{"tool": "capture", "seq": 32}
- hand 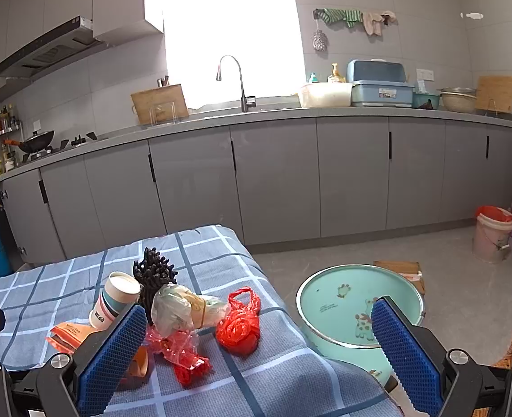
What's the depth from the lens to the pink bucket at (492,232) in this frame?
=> I'd estimate 106 centimeters.
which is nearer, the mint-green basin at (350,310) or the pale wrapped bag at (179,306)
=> Looks like the pale wrapped bag.
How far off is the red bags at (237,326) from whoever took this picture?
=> Roughly 32 centimeters.
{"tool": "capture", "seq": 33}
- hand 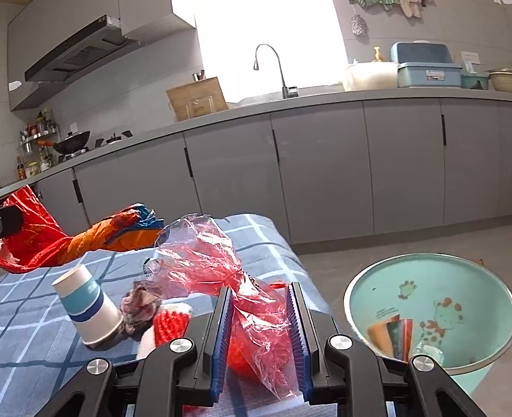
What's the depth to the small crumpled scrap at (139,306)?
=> Its depth is about 28 centimeters.
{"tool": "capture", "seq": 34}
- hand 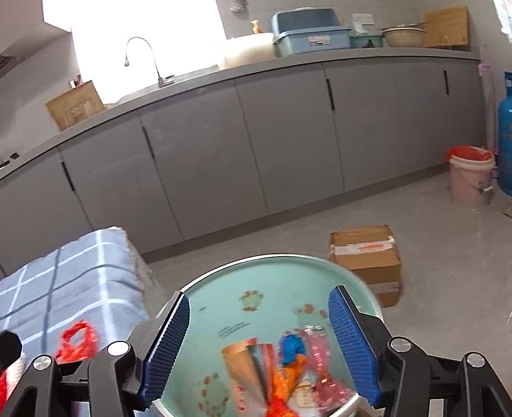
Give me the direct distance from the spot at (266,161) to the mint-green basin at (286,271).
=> Close to 96 centimeters.
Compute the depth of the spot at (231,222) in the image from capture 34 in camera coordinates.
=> The camera is 131 centimeters from the spot at (231,222) in the image from capture 34.
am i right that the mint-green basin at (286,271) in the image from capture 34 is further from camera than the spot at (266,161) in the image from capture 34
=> nope
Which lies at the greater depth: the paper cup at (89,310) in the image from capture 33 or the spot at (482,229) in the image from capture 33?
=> That's the spot at (482,229) in the image from capture 33.
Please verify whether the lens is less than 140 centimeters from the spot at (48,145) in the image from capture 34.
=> yep
